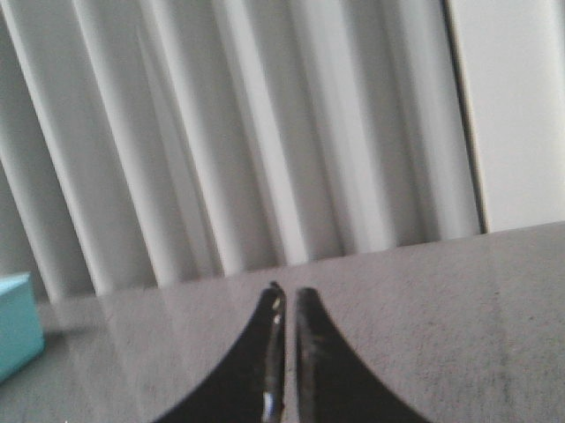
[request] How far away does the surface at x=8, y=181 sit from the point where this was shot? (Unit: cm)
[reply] Estimated at 78.3 cm.
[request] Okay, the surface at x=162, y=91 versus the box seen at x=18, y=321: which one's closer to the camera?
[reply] Should be the box seen at x=18, y=321.
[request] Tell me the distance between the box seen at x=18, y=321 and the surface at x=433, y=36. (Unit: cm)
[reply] approx 65.9 cm
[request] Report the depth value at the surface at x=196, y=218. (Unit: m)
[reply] Roughly 0.737 m.
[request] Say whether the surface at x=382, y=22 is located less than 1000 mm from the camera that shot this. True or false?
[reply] True
